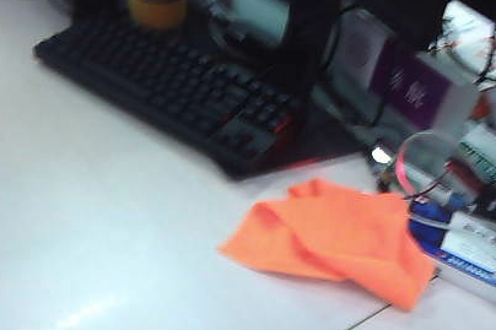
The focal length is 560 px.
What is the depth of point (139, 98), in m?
0.71
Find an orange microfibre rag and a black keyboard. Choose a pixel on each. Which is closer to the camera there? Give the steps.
Orange microfibre rag: pixel (333, 232), depth ~ 60.9 cm
Black keyboard: pixel (205, 102), depth ~ 71.6 cm
Depths: 60.9 < 71.6
Answer: orange microfibre rag
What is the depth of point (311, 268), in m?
0.58
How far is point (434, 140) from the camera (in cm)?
70.8
